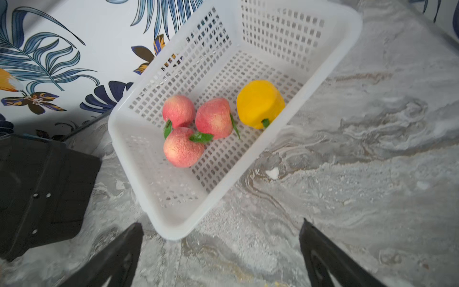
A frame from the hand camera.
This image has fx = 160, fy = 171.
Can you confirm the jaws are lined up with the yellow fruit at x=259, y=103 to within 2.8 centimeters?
No
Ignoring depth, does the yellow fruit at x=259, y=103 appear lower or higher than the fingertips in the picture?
Higher
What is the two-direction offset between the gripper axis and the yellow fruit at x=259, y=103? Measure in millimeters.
53 millimeters to the right; 28 millimeters up
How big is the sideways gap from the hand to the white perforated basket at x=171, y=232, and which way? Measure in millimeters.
61 millimeters to the left
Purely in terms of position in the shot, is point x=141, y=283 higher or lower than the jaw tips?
Lower
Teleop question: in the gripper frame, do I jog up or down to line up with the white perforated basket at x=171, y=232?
Down
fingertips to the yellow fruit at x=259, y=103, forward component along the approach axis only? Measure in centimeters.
About 17.5 centimeters
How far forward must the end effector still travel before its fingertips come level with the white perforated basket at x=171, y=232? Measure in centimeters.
About 6.0 centimeters
